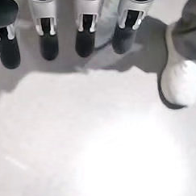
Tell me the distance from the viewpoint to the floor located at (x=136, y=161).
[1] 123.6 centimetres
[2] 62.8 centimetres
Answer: 2
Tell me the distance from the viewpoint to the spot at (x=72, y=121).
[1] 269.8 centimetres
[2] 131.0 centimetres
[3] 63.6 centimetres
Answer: 3
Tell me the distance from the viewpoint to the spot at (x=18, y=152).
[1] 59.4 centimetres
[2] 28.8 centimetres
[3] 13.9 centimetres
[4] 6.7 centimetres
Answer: 1
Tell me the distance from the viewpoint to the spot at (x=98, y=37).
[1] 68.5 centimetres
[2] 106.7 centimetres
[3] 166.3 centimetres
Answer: 1
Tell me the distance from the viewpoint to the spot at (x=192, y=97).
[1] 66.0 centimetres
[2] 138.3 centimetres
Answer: 1
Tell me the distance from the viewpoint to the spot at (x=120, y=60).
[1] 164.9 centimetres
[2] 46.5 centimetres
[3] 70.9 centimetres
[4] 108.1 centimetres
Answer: 3
